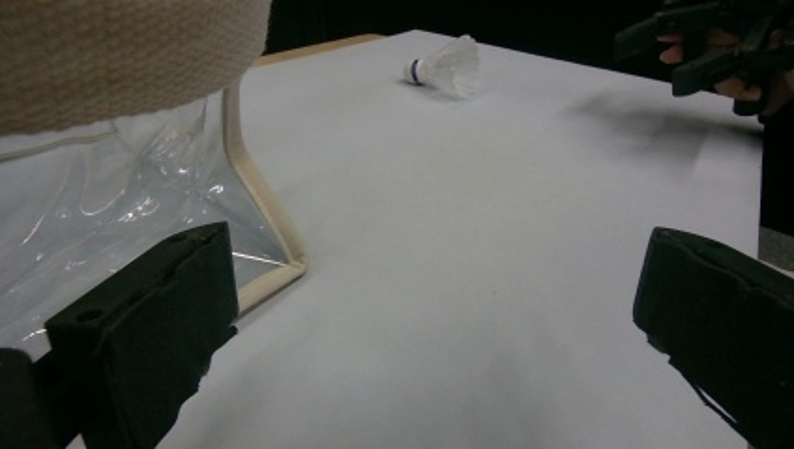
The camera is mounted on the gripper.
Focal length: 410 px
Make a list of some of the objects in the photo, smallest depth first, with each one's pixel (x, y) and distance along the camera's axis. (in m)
- clear plastic bag: [79, 204], 0.245 m
- white shuttlecock: [454, 70], 0.447 m

